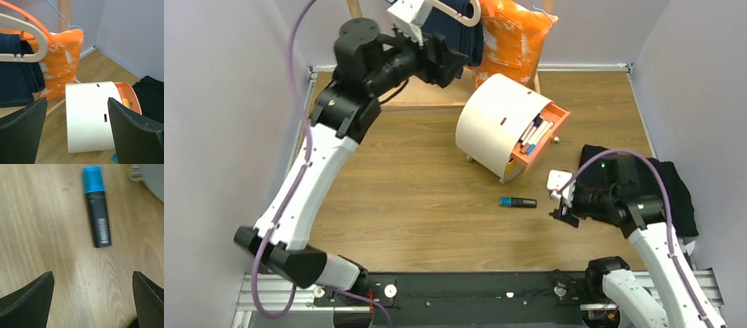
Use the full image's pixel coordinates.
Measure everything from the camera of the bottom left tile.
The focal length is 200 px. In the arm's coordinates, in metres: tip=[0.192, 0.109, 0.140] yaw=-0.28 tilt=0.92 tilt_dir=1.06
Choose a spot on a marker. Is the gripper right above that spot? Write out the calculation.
Marker: at (97, 209)
Where the gripper would land: (69, 266)
Gap right in the image ~ 0.034 m
Gap up in the image ~ 0.074 m
Image right, in the arm's axes = (cos(yaw), sin(yaw)) = (cos(-0.28), sin(-0.28)) = (0.961, -0.276)
Image up, in the arm's axes = (-sin(yaw), cos(yaw)) = (0.276, 0.961)
Move = gap right * image right + gap up * image up = 0.034 * (0.961, -0.276) + 0.074 * (0.276, 0.961) = (0.053, 0.062) m
New position = tip + move = (0.192, 0.109) + (0.053, 0.062) = (0.245, 0.171) m
Length of the move = sqrt(0.053**2 + 0.062**2) = 0.082 m
Lined up (within 0.02 m)? 0.082 >= 0.02, so no
